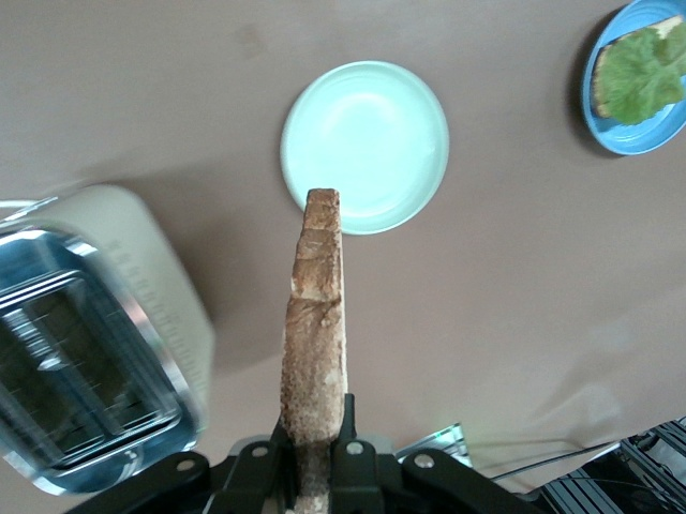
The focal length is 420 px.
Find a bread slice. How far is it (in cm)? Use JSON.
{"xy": [313, 368], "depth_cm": 12.4}
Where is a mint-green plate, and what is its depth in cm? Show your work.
Pixel: (366, 131)
Endpoints: (295, 105), (437, 187)
Size in the image = √((437 − 295)² + (187 − 105)²) = 164 px
True size ≈ 20.1 cm
Distance = focal length × true size ÷ size in the image = 420 × 20.1 ÷ 164 = 51.5 cm
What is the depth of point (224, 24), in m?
0.431
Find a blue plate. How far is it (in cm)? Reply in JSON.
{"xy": [627, 139], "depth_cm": 57.9}
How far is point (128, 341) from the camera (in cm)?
33.8
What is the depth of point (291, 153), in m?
0.472
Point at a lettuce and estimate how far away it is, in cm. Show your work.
Pixel: (641, 69)
Endpoints: (640, 29), (640, 121)
Size in the image = 121 − 29 = 92 px
True size ≈ 11.2 cm
Distance = focal length × true size ÷ size in the image = 420 × 11.2 ÷ 92 = 51.1 cm
